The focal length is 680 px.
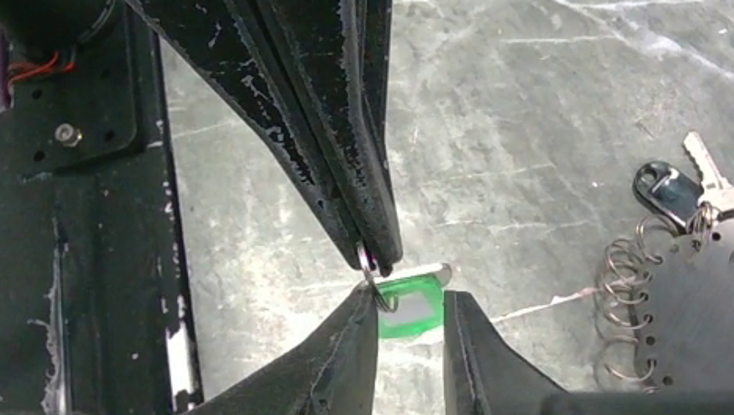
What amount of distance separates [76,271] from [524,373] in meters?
0.315

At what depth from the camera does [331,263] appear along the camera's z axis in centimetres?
33.4

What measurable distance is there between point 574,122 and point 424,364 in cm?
13.9

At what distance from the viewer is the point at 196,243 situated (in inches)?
13.95

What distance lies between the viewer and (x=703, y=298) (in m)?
0.283

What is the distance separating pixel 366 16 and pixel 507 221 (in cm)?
19.3

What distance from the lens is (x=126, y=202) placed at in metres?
0.370

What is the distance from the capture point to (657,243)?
0.300 m

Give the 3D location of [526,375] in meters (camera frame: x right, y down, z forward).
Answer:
(0.022, 0.023, 0.092)

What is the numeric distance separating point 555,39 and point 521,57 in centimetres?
2.1

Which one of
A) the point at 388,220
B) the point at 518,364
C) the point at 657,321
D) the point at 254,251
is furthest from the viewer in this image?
the point at 254,251

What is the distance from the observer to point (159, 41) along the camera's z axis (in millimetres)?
409

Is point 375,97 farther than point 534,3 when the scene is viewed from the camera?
No

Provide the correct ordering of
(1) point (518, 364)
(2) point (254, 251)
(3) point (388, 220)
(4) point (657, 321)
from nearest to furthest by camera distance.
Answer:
(1) point (518, 364) < (3) point (388, 220) < (4) point (657, 321) < (2) point (254, 251)

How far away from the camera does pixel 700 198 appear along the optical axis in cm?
29.9

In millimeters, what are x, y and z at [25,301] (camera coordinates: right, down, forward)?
(-169, 47, 357)

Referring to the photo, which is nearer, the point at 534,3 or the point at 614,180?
the point at 614,180

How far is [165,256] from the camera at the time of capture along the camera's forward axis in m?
0.354

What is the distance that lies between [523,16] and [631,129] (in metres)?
0.087

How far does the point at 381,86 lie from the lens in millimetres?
162

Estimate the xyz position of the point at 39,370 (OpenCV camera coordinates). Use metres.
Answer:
(-0.156, 0.079, 0.341)

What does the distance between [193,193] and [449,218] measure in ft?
0.444
